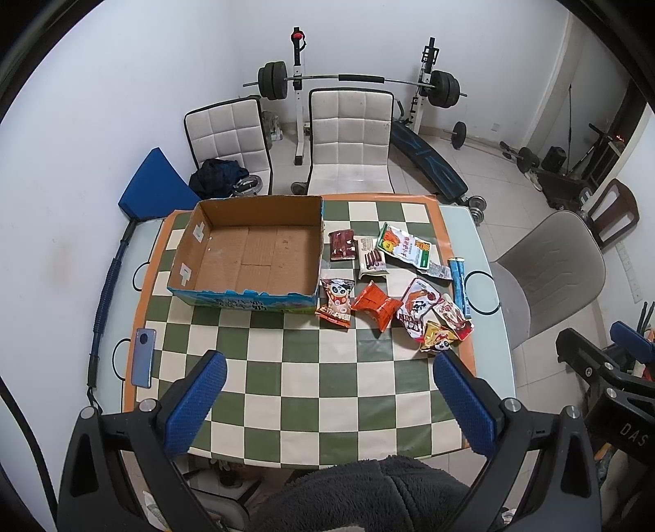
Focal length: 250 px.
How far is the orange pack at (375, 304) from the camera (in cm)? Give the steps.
Real size ≈ 8.3 cm
Edges: (360, 292), (392, 317)
Size in the image = sqrt((392 - 360)^2 + (317 - 292)^2) = 41 px
Distance = focal length * real size / size in the image = 250 * 8.3 / 41 = 50.6 cm
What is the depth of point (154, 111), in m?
0.77
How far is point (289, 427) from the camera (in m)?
0.40
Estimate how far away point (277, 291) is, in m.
0.52
